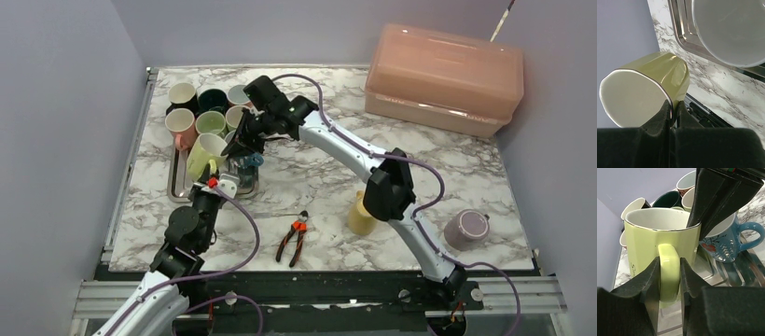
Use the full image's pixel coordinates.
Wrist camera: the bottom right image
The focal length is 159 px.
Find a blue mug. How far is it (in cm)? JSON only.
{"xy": [729, 241], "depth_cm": 25.8}
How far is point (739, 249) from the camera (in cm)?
29.5
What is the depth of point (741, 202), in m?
0.146
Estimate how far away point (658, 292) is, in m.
0.127
